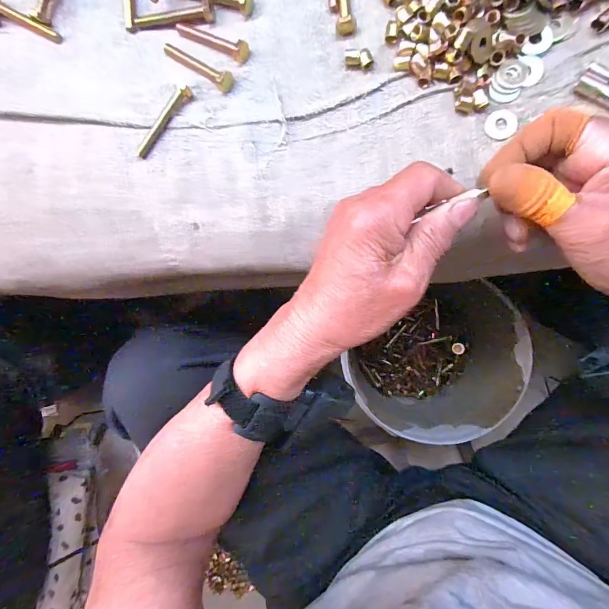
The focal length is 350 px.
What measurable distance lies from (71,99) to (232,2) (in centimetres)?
14.9

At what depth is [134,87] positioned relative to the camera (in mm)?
281

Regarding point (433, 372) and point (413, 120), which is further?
point (433, 372)

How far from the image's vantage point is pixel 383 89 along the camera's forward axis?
0.26m

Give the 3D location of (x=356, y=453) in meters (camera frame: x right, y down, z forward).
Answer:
(0.067, 0.194, 0.454)

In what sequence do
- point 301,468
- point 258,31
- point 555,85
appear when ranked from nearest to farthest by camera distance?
point 555,85 → point 258,31 → point 301,468

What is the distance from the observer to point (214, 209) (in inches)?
10.65

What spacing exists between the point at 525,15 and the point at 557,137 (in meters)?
0.12

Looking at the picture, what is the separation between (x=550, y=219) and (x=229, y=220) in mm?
208

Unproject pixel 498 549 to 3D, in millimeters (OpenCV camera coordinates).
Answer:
(163, 206, 294)

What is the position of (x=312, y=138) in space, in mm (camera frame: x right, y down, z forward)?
(6, -127, 267)

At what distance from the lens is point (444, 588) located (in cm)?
24.0

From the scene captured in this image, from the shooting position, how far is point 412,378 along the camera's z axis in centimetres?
70.1

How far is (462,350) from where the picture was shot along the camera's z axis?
67.0 cm

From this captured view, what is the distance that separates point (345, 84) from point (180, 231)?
0.17 m

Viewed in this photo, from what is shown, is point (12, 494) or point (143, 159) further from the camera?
point (12, 494)

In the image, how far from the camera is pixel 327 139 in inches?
10.47

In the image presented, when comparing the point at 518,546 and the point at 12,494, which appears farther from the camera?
the point at 12,494

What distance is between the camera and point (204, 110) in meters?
0.27

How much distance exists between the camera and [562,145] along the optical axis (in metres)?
0.18

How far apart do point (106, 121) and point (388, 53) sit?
224mm

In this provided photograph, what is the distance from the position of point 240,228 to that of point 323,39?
0.15 meters

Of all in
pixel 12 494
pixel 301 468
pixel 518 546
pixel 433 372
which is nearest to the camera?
pixel 518 546
